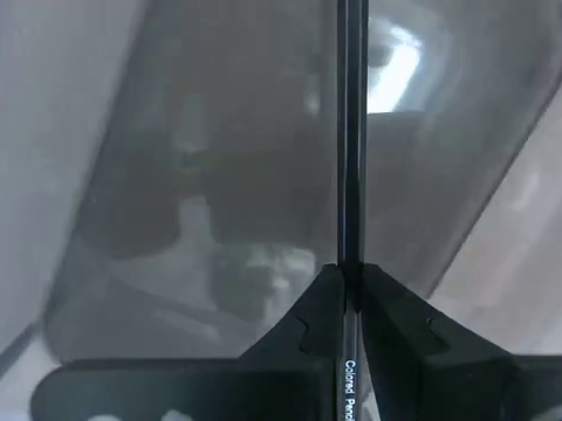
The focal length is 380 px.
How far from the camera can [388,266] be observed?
0.14 m

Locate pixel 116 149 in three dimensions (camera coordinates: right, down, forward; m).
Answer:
(-0.046, -0.017, 0.111)

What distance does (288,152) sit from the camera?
11.6 cm

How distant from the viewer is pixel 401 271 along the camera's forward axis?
0.451ft

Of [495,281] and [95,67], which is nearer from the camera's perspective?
[95,67]

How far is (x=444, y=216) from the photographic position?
0.434 feet

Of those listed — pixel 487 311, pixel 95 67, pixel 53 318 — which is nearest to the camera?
pixel 95 67

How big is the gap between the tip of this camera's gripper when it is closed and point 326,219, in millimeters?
23

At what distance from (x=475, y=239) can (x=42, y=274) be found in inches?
5.79

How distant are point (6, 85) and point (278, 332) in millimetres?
95

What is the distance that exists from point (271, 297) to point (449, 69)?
94 mm

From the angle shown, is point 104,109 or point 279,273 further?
point 279,273

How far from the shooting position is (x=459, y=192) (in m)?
0.13

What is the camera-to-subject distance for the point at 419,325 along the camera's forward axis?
0.218ft

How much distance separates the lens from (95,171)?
11.2 cm

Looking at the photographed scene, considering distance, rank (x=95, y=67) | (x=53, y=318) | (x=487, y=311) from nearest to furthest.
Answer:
(x=95, y=67) → (x=53, y=318) → (x=487, y=311)

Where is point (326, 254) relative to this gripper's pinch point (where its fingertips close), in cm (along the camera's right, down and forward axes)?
(-0.5, -0.4, 2.0)

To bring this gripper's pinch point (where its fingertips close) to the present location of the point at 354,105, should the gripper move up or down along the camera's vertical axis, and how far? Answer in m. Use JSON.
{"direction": "up", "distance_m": 0.047}

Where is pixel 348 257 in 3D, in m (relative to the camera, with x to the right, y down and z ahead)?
(0.019, 0.013, 0.105)

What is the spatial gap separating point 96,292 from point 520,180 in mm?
151

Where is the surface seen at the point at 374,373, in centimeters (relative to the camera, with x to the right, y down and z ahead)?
(2.0, 3.6, 8.1)

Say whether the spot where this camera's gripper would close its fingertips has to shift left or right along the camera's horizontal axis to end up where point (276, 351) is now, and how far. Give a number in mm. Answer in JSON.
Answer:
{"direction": "left", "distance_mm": 21}

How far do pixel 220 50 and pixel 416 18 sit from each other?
0.06 meters

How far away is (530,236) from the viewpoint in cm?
14.1

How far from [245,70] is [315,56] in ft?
0.07

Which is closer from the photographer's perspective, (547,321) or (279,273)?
(279,273)

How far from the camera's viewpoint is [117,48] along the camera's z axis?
103 mm
